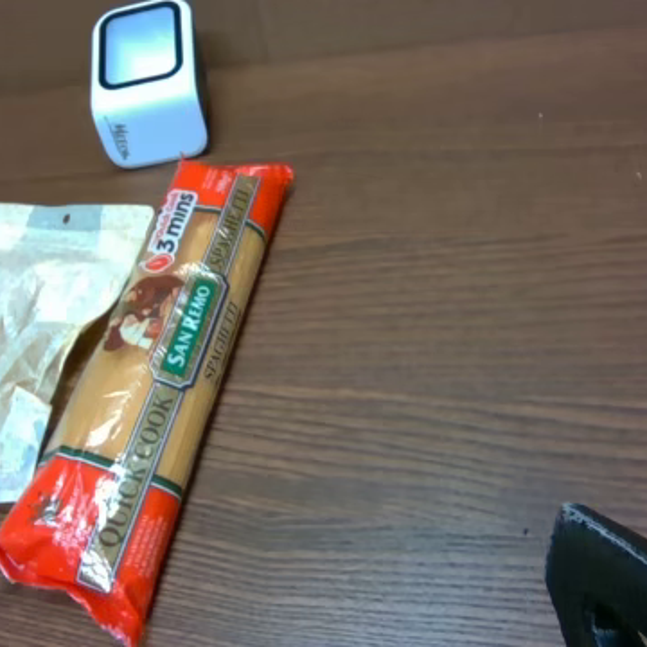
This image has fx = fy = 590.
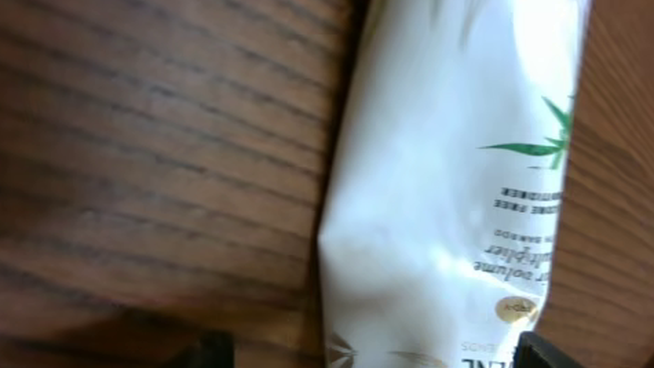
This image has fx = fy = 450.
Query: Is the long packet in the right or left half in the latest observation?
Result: right
